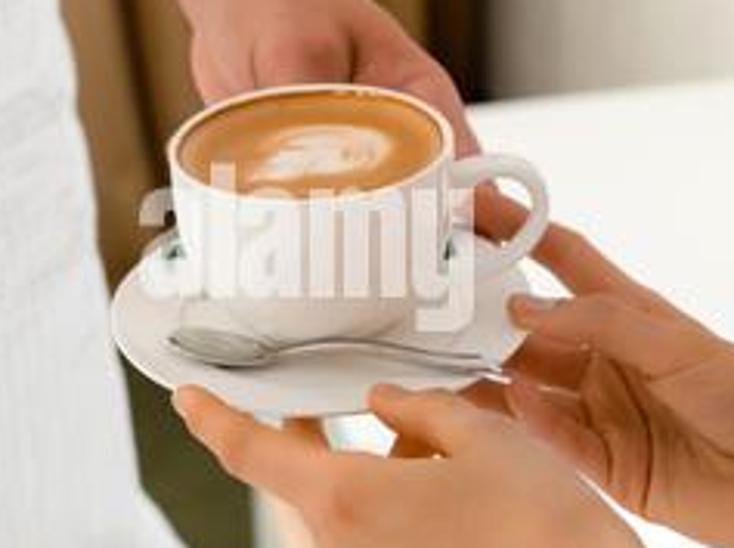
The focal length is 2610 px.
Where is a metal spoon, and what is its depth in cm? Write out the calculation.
Pixel: (270, 354)
Endpoints: (168, 342), (503, 366)
Apparent size = √((503 - 168)² + (366 - 342)²) = 336 px
Real size ≈ 12.4 cm
Distance = focal length · real size / apparent size = 2610 · 12.4 / 336 = 96.3 cm
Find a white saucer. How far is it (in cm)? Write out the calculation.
Pixel: (301, 373)
Endpoints: (119, 348), (518, 348)
Apparent size = 518 - 119 = 399 px
Real size ≈ 14.7 cm
Distance = focal length · real size / apparent size = 2610 · 14.7 / 399 = 96.2 cm
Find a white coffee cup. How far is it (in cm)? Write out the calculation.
Pixel: (345, 239)
Endpoints: (181, 246), (546, 227)
Apparent size = √((546 - 181)² + (246 - 227)²) = 365 px
Real size ≈ 13.4 cm
Distance = focal length · real size / apparent size = 2610 · 13.4 / 365 = 95.8 cm
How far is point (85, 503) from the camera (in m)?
1.374
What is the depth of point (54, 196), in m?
1.294
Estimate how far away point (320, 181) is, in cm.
96.5
